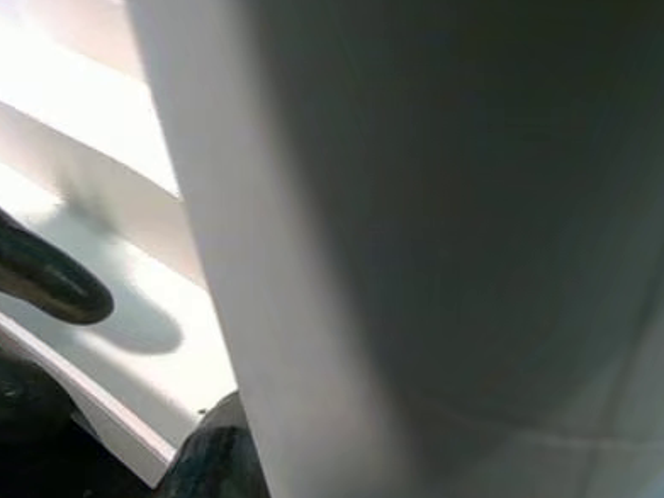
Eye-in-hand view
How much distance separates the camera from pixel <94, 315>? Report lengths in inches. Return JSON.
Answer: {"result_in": 7.0}
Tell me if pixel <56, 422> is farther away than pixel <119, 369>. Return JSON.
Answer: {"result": false}
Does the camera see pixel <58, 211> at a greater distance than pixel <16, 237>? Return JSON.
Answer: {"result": true}
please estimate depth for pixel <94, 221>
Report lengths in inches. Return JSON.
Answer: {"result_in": 9.4}
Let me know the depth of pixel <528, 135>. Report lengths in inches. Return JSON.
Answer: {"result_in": 1.6}
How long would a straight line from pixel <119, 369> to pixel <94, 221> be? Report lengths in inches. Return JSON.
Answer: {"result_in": 2.7}
